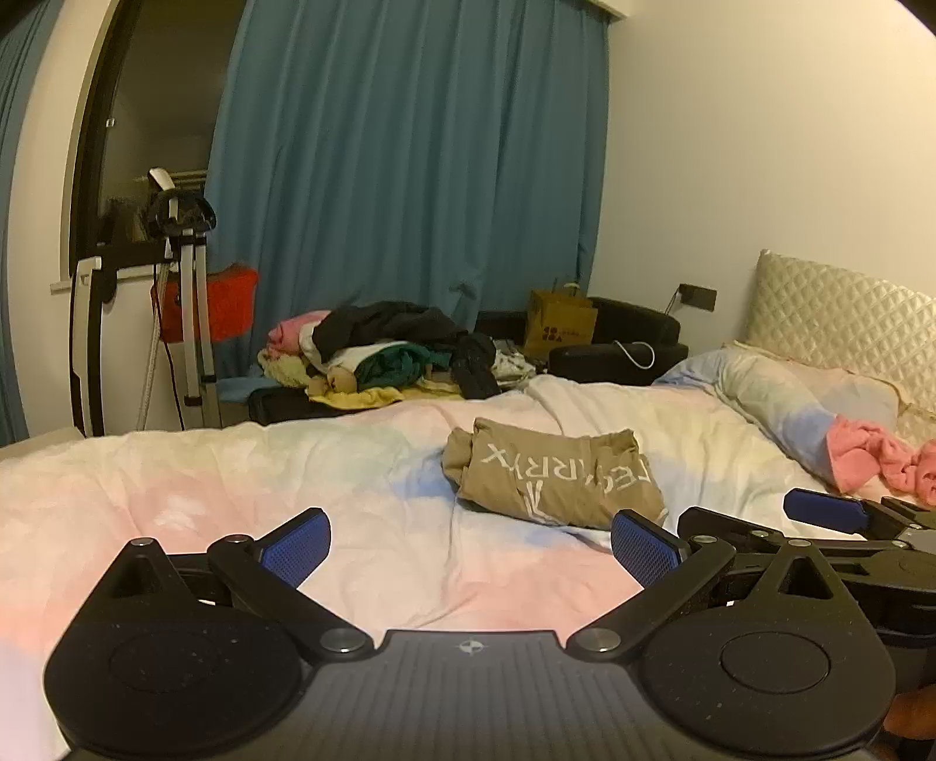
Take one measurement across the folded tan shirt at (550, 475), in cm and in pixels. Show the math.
Physical size ~ 29.5 cm
Opposite edges: (443, 467), (656, 483)
Size in pixels = sqrt((656 - 443)**2 + (483 - 467)**2) = 214 px
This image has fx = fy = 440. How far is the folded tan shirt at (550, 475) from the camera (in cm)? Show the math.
Depth = focal length * physical size / size in pixels = 440 * 29.5 / 214 = 60.7 cm
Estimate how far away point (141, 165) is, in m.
1.15
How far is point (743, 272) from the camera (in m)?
1.36
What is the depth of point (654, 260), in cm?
173.3
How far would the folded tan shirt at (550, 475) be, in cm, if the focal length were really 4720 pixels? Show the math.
Depth = focal length * physical size / size in pixels = 4720 * 29.5 / 214 = 650.7 cm
